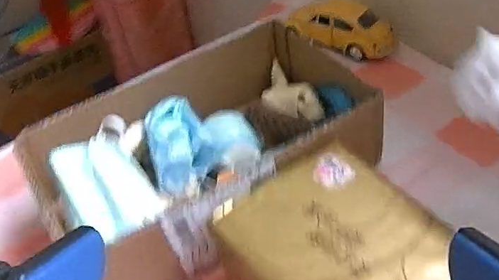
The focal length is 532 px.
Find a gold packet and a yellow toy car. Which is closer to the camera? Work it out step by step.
Gold packet: pixel (347, 255), depth ≈ 25.2 cm
Yellow toy car: pixel (344, 27), depth ≈ 49.1 cm
Compare the depths: 25.2 < 49.1
Answer: gold packet
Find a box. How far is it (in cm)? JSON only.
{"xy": [354, 127], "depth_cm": 34.1}
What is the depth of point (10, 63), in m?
1.00
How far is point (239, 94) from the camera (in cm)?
44.2
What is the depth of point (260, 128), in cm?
38.0
